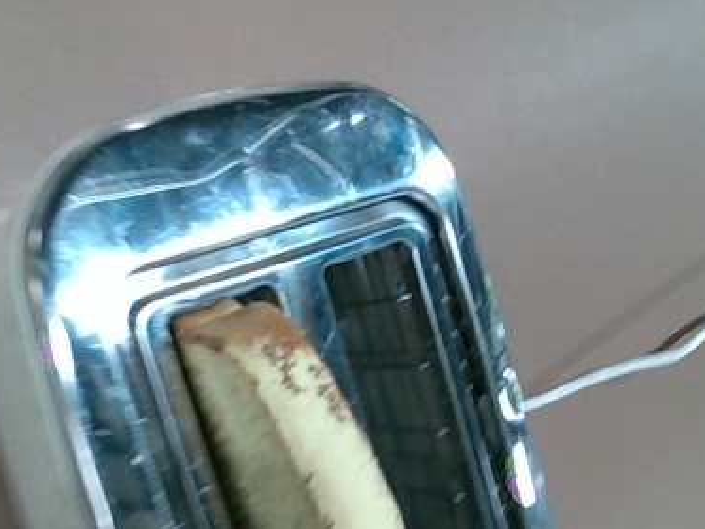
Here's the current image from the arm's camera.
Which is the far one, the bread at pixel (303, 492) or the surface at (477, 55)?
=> surface at (477, 55)
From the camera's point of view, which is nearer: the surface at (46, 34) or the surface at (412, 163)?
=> surface at (412, 163)
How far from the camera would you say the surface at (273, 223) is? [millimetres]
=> 213
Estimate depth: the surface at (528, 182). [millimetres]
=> 544
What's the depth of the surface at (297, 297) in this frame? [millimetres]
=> 217
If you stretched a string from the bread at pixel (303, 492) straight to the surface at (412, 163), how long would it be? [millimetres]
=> 121
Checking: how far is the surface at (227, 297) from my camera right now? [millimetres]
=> 205
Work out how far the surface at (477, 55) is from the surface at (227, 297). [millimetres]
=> 379
